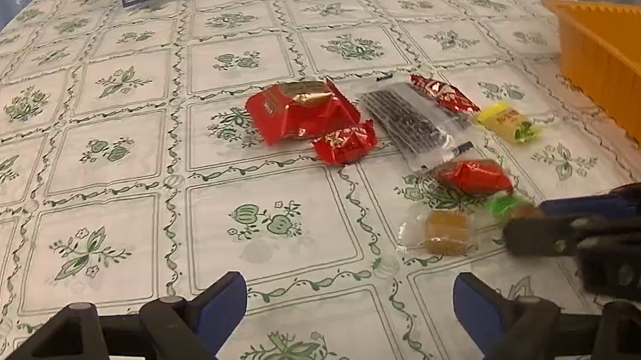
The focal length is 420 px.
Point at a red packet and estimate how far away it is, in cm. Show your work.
Position in the image: (347, 145)
Opposite edges: (318, 154), (375, 135)
Apparent size = √((375 - 318)² + (154 - 135)²) = 60 px
True size ≈ 3.7 cm
Distance = focal length × true size / apparent size = 420 × 3.7 / 60 = 25.9 cm
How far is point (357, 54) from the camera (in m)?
0.351
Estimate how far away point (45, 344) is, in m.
0.068
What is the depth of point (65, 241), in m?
0.196
